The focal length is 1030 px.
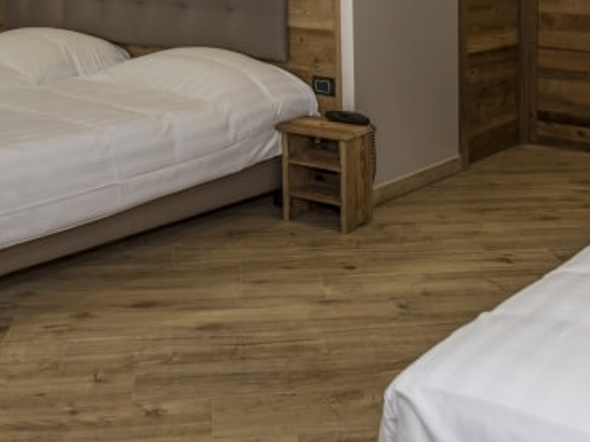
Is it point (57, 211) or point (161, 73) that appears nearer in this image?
point (57, 211)

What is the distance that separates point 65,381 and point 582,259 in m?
1.57

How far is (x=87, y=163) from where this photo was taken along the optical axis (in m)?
3.70

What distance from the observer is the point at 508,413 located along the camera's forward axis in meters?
1.63

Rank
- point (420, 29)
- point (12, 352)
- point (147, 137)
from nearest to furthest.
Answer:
point (12, 352)
point (147, 137)
point (420, 29)

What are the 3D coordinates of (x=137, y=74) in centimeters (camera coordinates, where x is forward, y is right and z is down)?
(460, -70, -65)

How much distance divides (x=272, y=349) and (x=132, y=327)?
0.51 m

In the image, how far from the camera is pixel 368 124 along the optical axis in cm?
432

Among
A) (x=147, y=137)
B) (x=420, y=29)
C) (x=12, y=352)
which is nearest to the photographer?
(x=12, y=352)

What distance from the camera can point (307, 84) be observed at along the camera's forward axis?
4.60m

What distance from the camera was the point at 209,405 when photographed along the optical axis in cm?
286

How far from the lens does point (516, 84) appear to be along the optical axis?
5670 millimetres

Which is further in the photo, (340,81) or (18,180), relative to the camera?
(340,81)

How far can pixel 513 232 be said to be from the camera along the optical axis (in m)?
4.29

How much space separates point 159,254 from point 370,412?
5.21 feet

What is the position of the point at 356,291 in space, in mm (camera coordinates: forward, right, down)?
(3676, 218, 250)

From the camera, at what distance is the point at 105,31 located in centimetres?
532

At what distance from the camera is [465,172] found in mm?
5230

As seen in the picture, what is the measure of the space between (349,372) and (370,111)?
1.81 m

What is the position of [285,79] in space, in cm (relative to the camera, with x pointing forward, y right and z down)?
(451, -4, -62)

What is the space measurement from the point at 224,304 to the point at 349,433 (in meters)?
1.03

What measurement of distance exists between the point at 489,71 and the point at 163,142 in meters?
2.13

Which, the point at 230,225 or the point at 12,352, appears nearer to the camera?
the point at 12,352
